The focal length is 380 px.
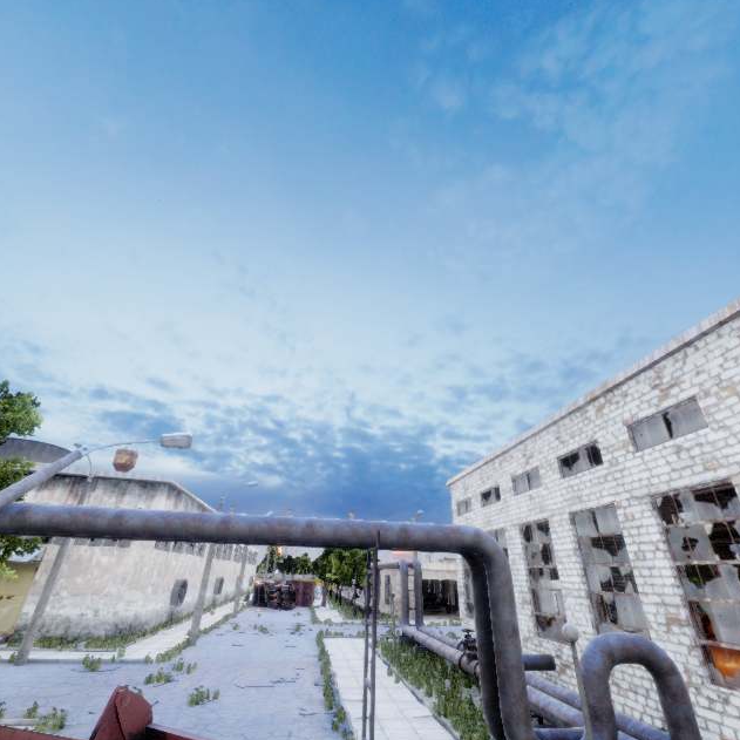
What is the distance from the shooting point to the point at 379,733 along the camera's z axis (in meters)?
11.5

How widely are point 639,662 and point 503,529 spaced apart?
14686 mm

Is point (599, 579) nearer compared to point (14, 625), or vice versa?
point (14, 625)

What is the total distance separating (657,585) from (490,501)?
19.2 m

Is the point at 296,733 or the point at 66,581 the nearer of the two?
the point at 296,733

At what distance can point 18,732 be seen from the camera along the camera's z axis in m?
3.04

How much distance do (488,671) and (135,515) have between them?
28.6 ft

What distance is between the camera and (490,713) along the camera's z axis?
8.33m

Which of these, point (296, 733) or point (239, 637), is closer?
point (296, 733)

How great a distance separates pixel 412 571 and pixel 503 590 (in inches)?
1615

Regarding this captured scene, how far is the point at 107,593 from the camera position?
2477cm

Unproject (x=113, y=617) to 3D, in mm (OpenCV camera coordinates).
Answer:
(-16546, 16012, 24252)

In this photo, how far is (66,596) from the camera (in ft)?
80.0

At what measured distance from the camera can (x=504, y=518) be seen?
73.3 feet

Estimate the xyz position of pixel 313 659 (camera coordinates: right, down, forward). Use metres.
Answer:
(-3.14, 16.24, 21.01)

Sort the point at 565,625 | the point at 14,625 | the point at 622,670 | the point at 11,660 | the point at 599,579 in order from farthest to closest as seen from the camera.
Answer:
the point at 599,579, the point at 14,625, the point at 11,660, the point at 622,670, the point at 565,625

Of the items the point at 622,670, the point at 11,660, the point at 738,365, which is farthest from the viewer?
the point at 11,660

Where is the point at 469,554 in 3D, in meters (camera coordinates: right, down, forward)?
(2.61, 4.83, 9.80)

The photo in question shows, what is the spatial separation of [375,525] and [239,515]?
3136 millimetres

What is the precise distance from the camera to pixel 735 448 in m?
10.5

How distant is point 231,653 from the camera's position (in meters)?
21.8

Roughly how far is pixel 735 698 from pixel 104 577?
104 feet

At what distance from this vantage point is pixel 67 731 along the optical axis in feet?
36.1
